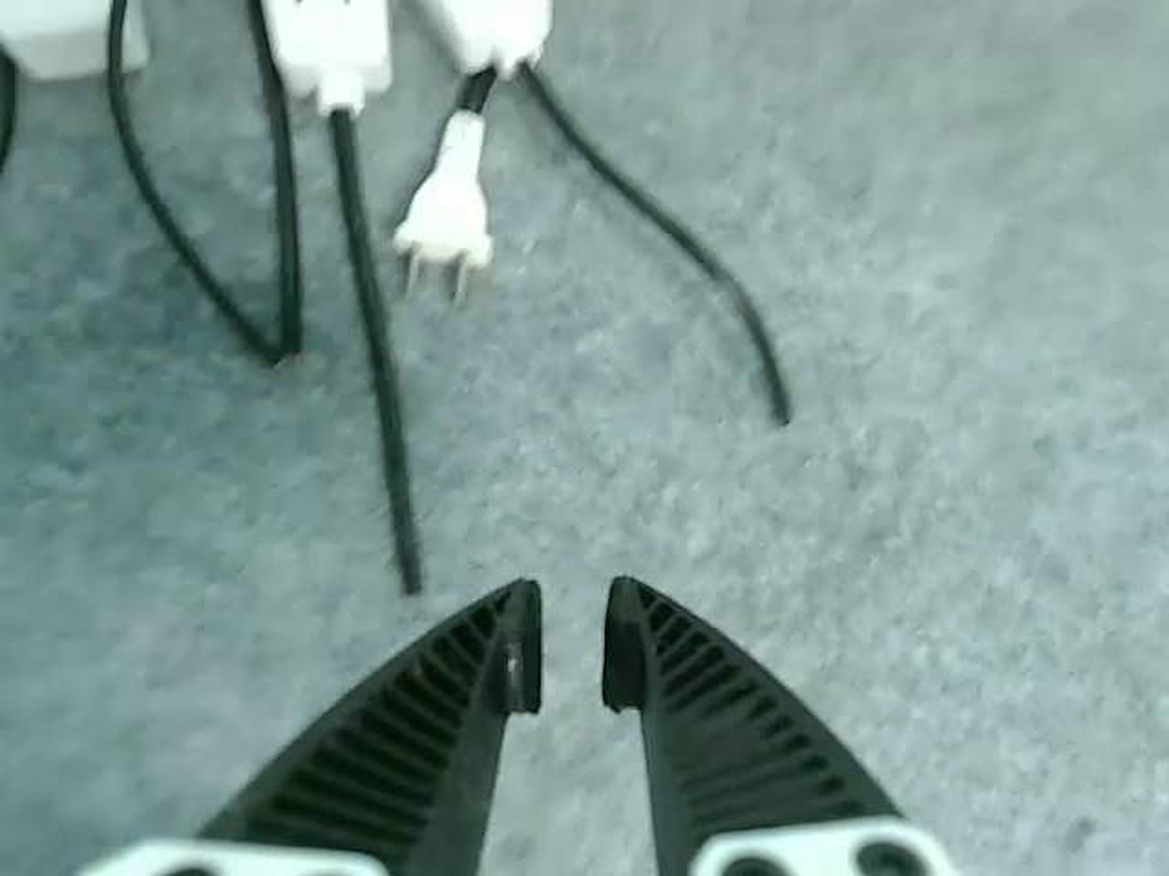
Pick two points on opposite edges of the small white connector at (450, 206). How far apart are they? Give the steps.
Physical span: about 1.9 cm
Edges: (417, 191), (487, 224)
Apparent span = sqrt((487 - 417)^2 + (224 - 191)^2) = 77 px
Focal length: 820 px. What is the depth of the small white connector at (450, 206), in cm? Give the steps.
Depth = focal length * physical span / apparent span = 820 * 1.9 / 77 = 20.2 cm
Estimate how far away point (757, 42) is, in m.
0.244
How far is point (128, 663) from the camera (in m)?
0.195
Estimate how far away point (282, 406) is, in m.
0.207
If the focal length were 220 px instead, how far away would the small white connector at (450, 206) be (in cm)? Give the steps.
Depth = focal length * physical span / apparent span = 220 * 1.9 / 77 = 5.4 cm
